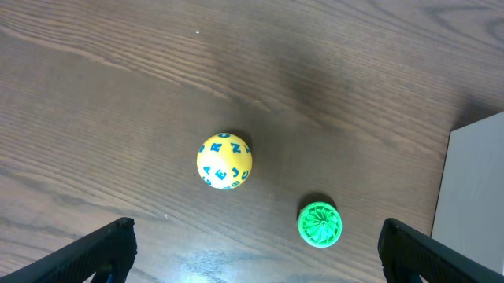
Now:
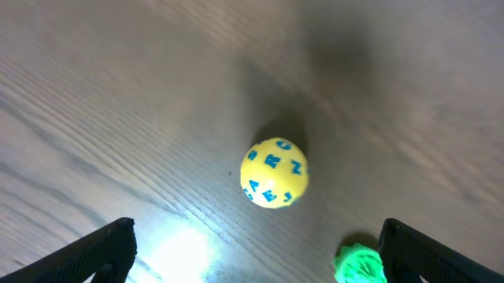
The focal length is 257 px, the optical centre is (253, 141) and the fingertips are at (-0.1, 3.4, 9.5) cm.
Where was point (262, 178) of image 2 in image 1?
[211, 161]
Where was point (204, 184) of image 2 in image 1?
[175, 188]
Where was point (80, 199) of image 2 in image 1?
[73, 229]
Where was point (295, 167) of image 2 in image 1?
[235, 147]
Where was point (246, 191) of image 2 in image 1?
[204, 178]
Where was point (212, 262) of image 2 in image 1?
[195, 252]
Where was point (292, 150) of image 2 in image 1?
[231, 137]
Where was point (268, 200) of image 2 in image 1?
[221, 179]
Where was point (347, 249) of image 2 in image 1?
[302, 209]
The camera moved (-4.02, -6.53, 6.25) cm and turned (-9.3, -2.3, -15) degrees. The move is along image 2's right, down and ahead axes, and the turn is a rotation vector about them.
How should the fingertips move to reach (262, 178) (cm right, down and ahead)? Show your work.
Same point in image 1: (211, 161)
Lens distortion: small
Without the rotation = (211, 161) rotated by (9.3, 2.3, 15) degrees = (223, 109)
Shift in y = 109 - 178 = -69 px
Pixels from centre = 109 - 141 = -32 px
Depth = (focal length * move down - pixels from centre * move ahead) / shift = (257 * (-6.53) - (-32) * 6.25) / (-69) = (-1678.21 - (-200)) / (-69) = -1478.21 / (-69) = 21.4 cm
Right of the camera = (x - centre x) * depth / focal length = (262 - 253) * 21.4 / 257 = 0.7 cm
Down from the camera = (y - centre y) * depth / focal length = (178 - 141) * 21.4 / 257 = 3.1 cm
From the fingertips = (right, down, depth) - fingertips = (0.7, 3.1, 21.4) - (-0.1, 3.4, 9.5) = (0.8, -0.3, 11.9) cm
Would the fingertips close on that exact spot? no
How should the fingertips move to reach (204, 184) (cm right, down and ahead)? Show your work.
Same point in image 1: (175, 188)
Lens distortion: small
Without the rotation = (175, 188) rotated by (9.3, 2.3, 15) degrees = (183, 126)
Shift in y = 126 - 184 = -58 px
Pixels from centre = 126 - 141 = -15 px
Depth = (focal length * move down - pixels from centre * move ahead) / shift = (257 * (-6.53) - (-15) * 6.25) / (-58) = (-1678.21 - (-93.75)) / (-58) = -1584.46 / (-58) = 27.3 cm
Right of the camera = (x - centre x) * depth / focal length = (204 - 253) * 27.3 / 257 = -5.2 cm
Down from the camera = (y - centre y) * depth / focal length = (184 - 141) * 27.3 / 257 = 4.6 cm
From the fingertips = (right, down, depth) - fingertips = (-5.2, 4.6, 27.3) - (-0.1, 3.4, 9.5) = (-5.1, 1.2, 17.8) cm
Would the fingertips close on that exact spot? no
